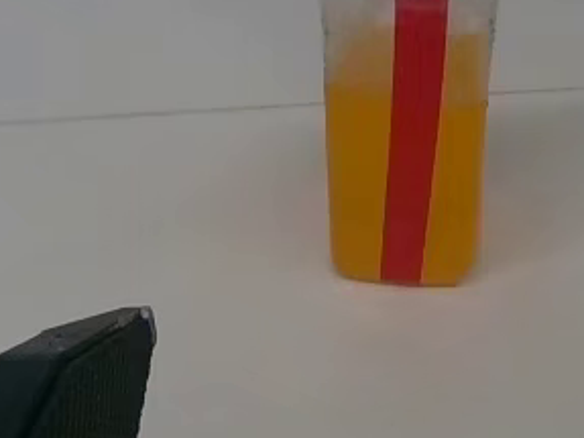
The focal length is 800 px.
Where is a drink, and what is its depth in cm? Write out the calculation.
Location: (371, 184)
Edge pixels: (322, 30), (493, 30)
Size in the image = 493 - 322 = 171 px
Physical size ≈ 4.0 cm
Distance = focal length × physical size / size in the image = 800 × 4.0 / 171 = 18.7 cm
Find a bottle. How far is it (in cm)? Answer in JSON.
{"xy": [407, 37], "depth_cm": 18.4}
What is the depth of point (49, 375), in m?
0.073
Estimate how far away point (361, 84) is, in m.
0.191
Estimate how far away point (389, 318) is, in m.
0.215
